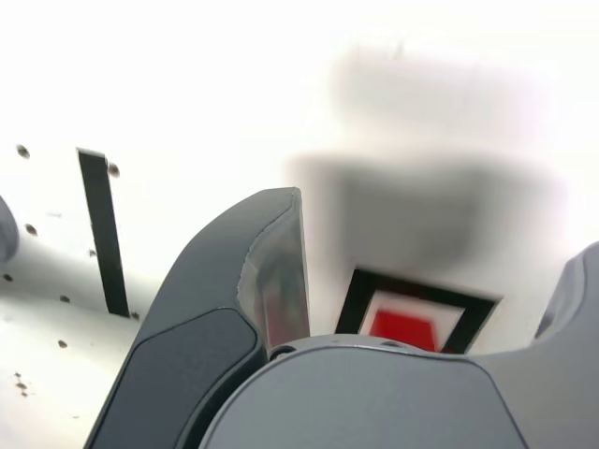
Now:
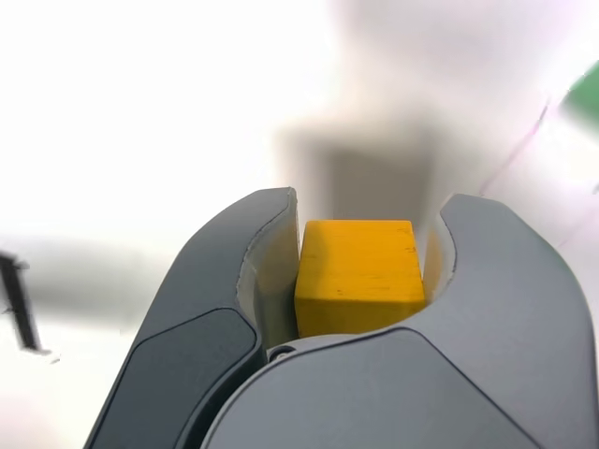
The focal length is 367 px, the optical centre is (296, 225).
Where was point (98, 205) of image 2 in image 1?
[216, 31]
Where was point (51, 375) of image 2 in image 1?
hidden
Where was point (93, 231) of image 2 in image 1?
[205, 83]
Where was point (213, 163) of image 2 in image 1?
out of view
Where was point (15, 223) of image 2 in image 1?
[106, 96]
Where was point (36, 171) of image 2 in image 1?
out of view
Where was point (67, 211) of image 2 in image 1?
[174, 55]
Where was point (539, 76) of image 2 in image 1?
out of view
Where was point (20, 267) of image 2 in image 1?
[108, 174]
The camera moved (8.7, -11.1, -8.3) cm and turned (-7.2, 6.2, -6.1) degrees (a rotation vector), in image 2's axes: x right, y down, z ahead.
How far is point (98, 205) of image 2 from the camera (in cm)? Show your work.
Match in image 1: (216, 31)
Lens distortion: small
With the camera's turn undone = (216, 31) rotated by (7.2, -6.2, 6.1) degrees = (191, -50)
Shift in y = -50 − 205 = -255 px
Pixels from centre = -50 − 225 = -275 px
Depth = (focal length × move down − pixels from centre × move ahead) / shift = (367 × (-11.1) − (-275) × (-8.3)) / (-255) = (-4073.7 − 2282.5) / (-255) = -6356.2 / (-255) = 24.9 cm
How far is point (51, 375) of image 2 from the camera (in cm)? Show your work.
Match in image 1: hidden, so can't triangulate
Estimated depth ≈ 41.1 cm
